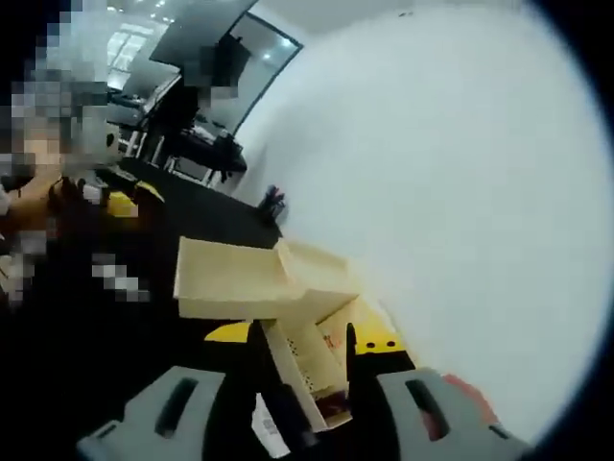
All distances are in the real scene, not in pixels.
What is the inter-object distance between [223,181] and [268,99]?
1144 mm

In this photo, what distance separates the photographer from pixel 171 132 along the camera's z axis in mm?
864

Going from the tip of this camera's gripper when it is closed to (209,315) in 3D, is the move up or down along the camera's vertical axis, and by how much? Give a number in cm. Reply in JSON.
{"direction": "down", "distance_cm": 7.0}

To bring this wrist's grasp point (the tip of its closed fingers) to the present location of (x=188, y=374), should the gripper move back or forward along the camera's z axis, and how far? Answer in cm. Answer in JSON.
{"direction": "back", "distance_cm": 7.8}

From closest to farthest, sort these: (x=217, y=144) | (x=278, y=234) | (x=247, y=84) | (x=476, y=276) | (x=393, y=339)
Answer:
(x=393, y=339) → (x=476, y=276) → (x=278, y=234) → (x=217, y=144) → (x=247, y=84)

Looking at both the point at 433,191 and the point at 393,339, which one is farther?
the point at 433,191

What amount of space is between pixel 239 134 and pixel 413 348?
248.5 cm

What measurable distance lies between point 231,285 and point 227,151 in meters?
1.31

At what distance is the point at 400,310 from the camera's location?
0.38 metres

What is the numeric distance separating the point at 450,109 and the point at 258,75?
247.8 cm

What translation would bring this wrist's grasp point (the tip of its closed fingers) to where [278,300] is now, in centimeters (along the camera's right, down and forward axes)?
(-5.2, 5.3, 17.2)

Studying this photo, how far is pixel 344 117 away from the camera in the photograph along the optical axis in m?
0.75

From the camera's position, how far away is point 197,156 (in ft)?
3.88

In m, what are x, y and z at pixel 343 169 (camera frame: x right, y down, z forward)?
(0.133, -0.205, 0.660)

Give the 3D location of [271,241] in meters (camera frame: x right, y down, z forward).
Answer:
(-0.114, 0.040, 0.702)

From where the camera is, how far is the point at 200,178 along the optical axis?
7.731 feet

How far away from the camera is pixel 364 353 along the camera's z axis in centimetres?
7.4

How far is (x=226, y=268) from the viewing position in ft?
1.00

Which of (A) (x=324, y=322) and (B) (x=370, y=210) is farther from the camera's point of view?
(B) (x=370, y=210)

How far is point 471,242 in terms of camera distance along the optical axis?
1.007 ft

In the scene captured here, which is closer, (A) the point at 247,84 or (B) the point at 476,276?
(B) the point at 476,276

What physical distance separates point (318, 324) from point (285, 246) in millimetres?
175

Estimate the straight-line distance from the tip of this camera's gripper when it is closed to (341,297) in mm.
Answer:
255

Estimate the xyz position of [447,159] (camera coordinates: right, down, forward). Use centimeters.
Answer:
(35.3, -17.3, 39.0)

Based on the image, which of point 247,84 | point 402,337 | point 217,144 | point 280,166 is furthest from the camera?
point 247,84

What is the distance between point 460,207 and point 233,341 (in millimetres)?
465

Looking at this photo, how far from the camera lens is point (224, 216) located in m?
0.64
